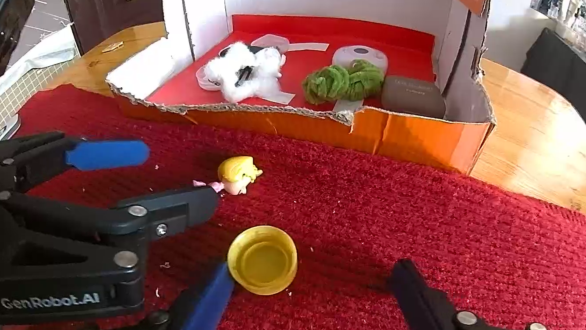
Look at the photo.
Query: Reading the photo row by row from the top, which of the yellow lid or the figurine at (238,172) would you reach first?
Result: the figurine
Query: If this image were a map with north pointing up, which of the figurine or the yellow lid would lie further north?
Result: the figurine
